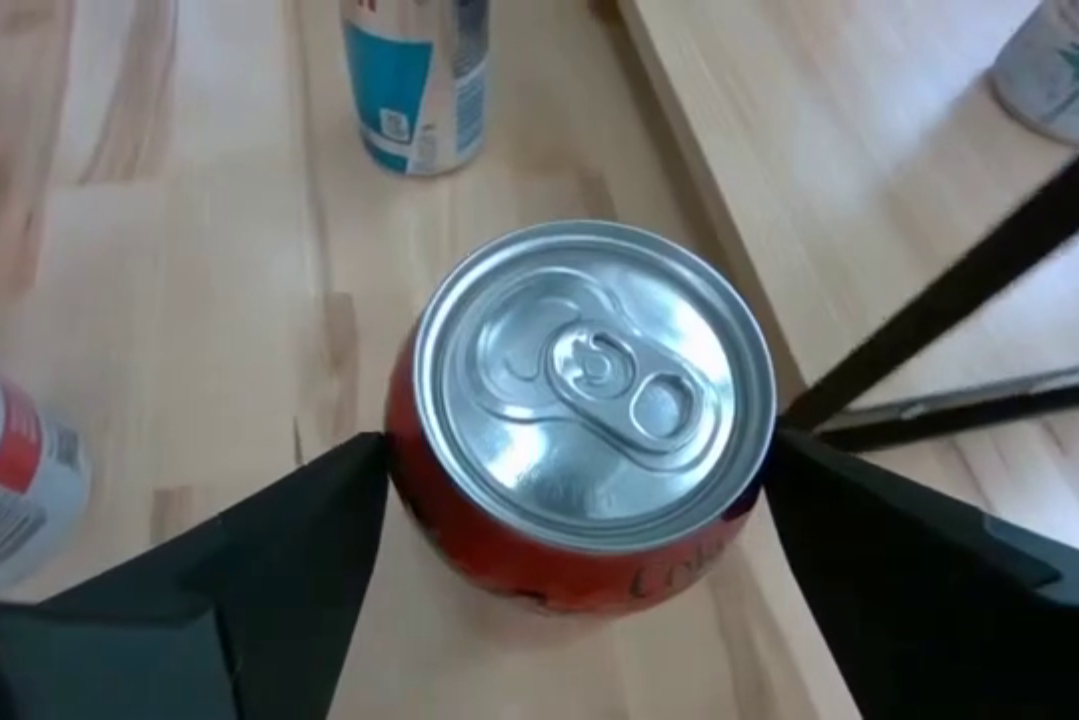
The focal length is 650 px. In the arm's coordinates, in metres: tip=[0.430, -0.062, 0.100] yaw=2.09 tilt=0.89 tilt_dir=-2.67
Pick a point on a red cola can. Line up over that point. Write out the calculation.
Red cola can: at (584, 409)
Going straight down, the gripper lands at: (592, 463)
Gap right in the picture ≈ -0.004 m
Gap up in the picture ≈ 0.001 m
Picture right, in the arm's axes = (cos(yaw), sin(yaw)) = (cos(2.09), sin(2.09)) = (-0.496, 0.868)
Picture up, in the arm's axes = (-sin(yaw), cos(yaw)) = (-0.868, -0.496)
Move = gap right × picture right + gap up × picture up = -0.004 × (-0.496, 0.868) + 0.001 × (-0.868, -0.496) = (0.001, -0.004) m
Target = tip + move = (0.430, -0.062) + (0.001, -0.004) = (0.431, -0.066) m
Distance to move = √(0.001² + (-0.004)²) = 0.004 m
Lined up to begin with (within 0.02 m)? 0.004 < 0.02, so yes
